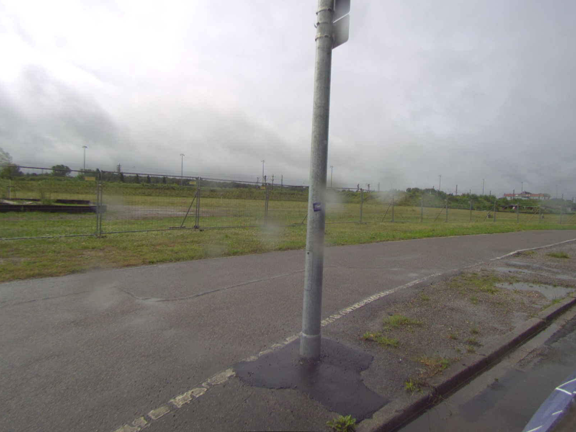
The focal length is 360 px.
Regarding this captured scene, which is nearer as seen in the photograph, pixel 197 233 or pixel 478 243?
pixel 197 233

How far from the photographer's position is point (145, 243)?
907cm

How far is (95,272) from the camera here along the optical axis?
19.2ft

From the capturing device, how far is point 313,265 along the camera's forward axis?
24.1 feet

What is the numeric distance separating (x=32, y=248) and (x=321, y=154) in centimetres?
755

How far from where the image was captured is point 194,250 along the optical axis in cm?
807

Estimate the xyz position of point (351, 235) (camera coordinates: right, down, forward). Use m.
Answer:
(2.23, 0.67, 12.58)

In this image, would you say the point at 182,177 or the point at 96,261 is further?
the point at 182,177

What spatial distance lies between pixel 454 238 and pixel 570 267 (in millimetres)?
4974

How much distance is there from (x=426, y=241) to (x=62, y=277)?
11272 mm

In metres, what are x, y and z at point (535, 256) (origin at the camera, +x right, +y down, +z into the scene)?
(7.71, 1.20, 11.32)

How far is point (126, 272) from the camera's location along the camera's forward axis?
19.4 feet

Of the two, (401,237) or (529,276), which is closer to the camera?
(529,276)

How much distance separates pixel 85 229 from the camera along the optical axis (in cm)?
1228

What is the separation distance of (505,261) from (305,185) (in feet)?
31.0

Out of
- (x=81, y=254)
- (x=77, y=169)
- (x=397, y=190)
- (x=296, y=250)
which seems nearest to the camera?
(x=81, y=254)

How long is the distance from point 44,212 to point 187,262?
67.7ft

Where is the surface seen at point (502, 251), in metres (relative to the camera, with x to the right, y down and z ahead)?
(6.88, 1.10, 11.66)

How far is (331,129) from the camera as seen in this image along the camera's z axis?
3.24m

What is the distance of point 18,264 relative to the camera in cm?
603

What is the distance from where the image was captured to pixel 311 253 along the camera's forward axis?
28.7 ft

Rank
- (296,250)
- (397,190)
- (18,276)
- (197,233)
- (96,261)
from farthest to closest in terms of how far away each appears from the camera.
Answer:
(397,190) > (197,233) > (296,250) > (96,261) > (18,276)

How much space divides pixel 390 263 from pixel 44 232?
426 inches
